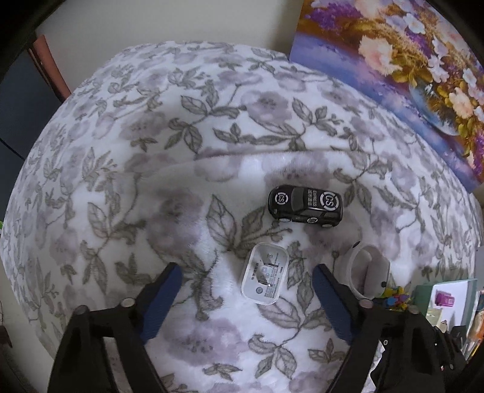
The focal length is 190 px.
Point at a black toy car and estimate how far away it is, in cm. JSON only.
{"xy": [295, 203], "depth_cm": 15.6}
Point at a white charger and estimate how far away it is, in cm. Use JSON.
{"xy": [268, 261], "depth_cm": 12.3}
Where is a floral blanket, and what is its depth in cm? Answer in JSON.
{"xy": [160, 161], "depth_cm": 18.2}
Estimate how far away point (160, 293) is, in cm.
7.6
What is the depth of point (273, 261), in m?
0.123
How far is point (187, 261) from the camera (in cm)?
15.6
